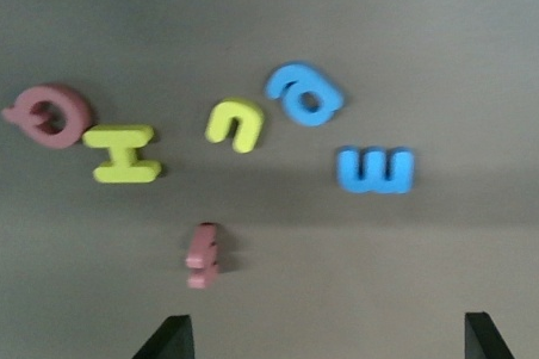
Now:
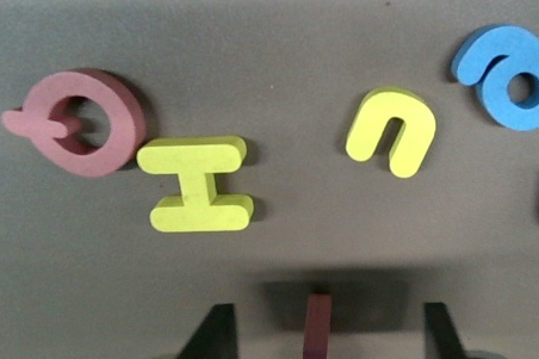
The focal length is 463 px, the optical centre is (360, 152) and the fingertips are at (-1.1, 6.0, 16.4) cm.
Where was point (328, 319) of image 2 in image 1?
[210, 239]
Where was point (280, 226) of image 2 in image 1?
[175, 179]
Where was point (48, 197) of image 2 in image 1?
[31, 160]
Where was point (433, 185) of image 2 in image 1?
[267, 157]
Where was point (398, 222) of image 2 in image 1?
[247, 180]
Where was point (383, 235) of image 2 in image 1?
[238, 187]
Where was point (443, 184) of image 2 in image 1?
[271, 157]
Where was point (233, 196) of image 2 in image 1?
[144, 161]
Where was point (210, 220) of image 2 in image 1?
[130, 175]
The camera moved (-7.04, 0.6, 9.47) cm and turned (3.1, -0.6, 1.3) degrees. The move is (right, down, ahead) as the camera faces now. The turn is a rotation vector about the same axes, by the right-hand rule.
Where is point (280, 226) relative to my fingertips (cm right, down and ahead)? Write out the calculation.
Same point in image 1: (175, 179)
Lens distortion: small
Without the rotation = (175, 179) rotated by (-3.1, 0.6, -1.3) degrees = (181, 208)
Shift in x = 181 - 280 = -99 px
Pixels from centre = 181 - 360 = -179 px
Depth = (focal length · move right - pixels from centre · move ahead) / shift = (463 · (-7.04) - (-179) · 9.47) / (-99) = (-3259.52 - (-1695.13)) / (-99) = -1564.39 / (-99) = 15.8 cm
Right of the camera = (x - centre x) · depth / focal length = (280 - 360) · 15.8 / 463 = -2.7 cm
Down from the camera = (y - centre y) · depth / focal length = (226 - 152) · 15.8 / 463 = 2.5 cm
Offset = (right, down, depth) - fingertips = (-2.7, 2.5, 15.8) - (-1.1, 6.0, 16.4) = (-1.6, -3.5, -0.6) cm
Between the fingers? no
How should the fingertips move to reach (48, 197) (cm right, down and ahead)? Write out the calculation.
Same point in image 1: (31, 160)
Lens distortion: small, but the point shifts too little to triangulate reliably
Estimated depth ≈ 15.2 cm
Right of the camera ≈ -10.4 cm
Down from the camera ≈ 1.5 cm
Offset = (right, down, depth) - fingertips = (-10.4, 1.5, 15.2) - (-1.1, 6.0, 16.4) = (-9.3, -4.5, -1.2) cm
Between the fingers? no
